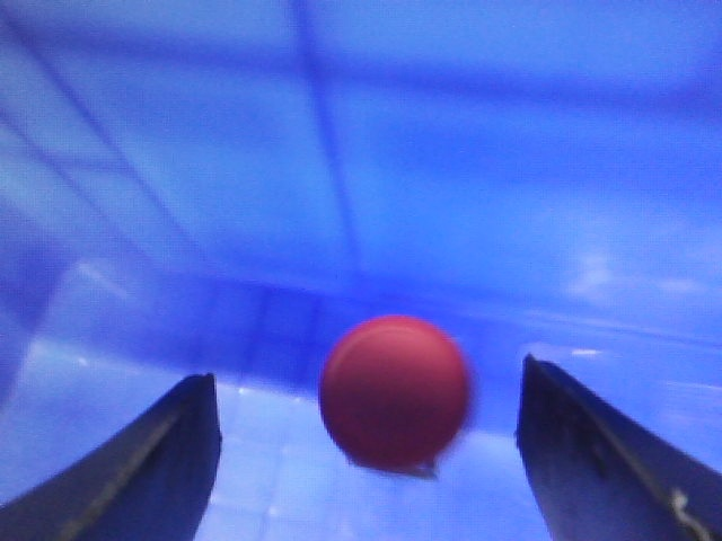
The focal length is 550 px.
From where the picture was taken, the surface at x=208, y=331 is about 241 mm away.
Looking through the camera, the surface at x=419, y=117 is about 126 mm away.
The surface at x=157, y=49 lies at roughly 123 mm from the camera.
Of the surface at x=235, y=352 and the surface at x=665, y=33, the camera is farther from the surface at x=235, y=352.
